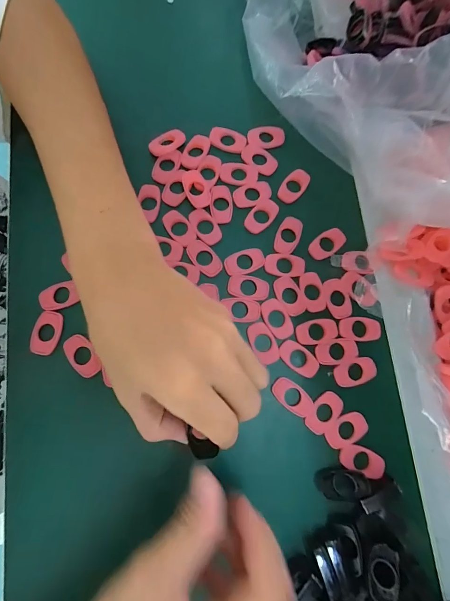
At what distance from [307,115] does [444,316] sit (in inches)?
7.79

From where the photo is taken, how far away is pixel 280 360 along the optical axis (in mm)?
229

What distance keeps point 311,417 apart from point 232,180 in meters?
0.199

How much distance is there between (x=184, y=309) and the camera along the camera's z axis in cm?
14.7

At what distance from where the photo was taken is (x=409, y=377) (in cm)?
22.6

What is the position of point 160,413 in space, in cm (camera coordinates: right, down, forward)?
(-3.6, 6.3, 16.6)

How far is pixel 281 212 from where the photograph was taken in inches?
9.87

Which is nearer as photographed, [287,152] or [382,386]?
[382,386]

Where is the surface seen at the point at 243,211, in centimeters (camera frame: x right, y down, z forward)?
(1.6, -7.5, 25.1)

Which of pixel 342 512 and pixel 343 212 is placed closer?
pixel 342 512

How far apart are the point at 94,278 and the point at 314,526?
0.222 meters

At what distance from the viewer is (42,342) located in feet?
0.716

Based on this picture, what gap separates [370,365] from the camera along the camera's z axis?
9.13 inches

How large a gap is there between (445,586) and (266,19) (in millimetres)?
467

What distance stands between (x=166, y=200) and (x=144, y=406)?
164 mm

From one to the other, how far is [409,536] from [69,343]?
0.271m

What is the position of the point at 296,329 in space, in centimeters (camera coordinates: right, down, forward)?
(5.6, 2.2, 23.4)

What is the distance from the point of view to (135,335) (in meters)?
0.139

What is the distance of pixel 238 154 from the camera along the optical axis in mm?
257

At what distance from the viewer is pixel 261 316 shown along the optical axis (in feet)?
0.766

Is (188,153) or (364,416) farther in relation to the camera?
(188,153)
